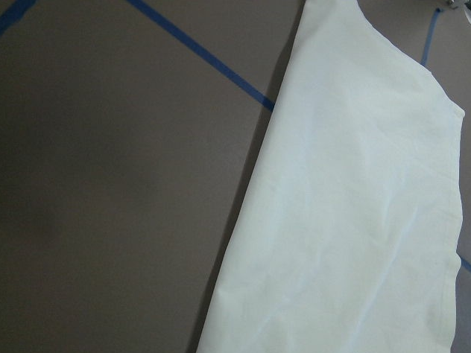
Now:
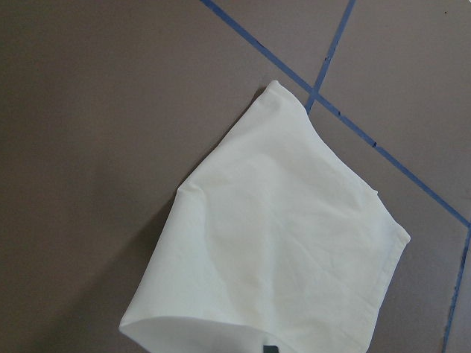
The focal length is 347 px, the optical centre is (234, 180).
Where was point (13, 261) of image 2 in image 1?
out of view
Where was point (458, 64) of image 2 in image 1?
out of view
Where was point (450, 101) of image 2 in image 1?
out of view
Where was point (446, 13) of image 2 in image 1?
out of view
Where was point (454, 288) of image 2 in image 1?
out of view
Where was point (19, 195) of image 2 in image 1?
out of view
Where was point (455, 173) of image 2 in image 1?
out of view
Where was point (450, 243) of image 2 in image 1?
out of view
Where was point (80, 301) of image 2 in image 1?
out of view
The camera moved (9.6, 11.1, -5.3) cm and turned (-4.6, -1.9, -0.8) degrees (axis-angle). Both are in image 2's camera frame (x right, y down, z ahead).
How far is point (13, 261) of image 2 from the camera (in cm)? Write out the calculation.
In image 1: out of view, so can't triangulate
Depth: about 28.7 cm
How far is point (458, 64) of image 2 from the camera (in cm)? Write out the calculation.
In image 1: out of view, so can't triangulate
Depth: about 62.6 cm
